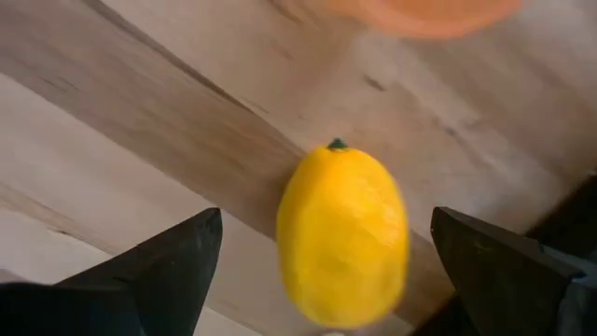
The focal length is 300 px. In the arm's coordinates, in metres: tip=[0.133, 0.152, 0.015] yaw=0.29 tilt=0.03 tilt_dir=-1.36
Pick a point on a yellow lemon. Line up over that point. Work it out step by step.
Yellow lemon: at (344, 237)
Where the gripper would land: (333, 219)
Offset right in the picture ≈ 0.002 m
Offset up in the picture ≈ 0.001 m
Picture right, in the arm's axes = (cos(yaw), sin(yaw)) = (cos(0.29), sin(0.29)) = (0.958, 0.286)
Picture up, in the arm's axes = (-sin(yaw), cos(yaw)) = (-0.286, 0.958)
Move = offset right × picture right + offset up × picture up = 0.002 × (0.958, 0.286) + 0.001 × (-0.286, 0.958) = (0.002, 0.002) m
Target = tip + move = (0.133, 0.152) + (0.002, 0.002) = (0.135, 0.154) m
Length of the move = √(0.002² + 0.002²) = 0.003 m
Lined up before the move (within 0.02 m)? 0.003 < 0.02, so yes
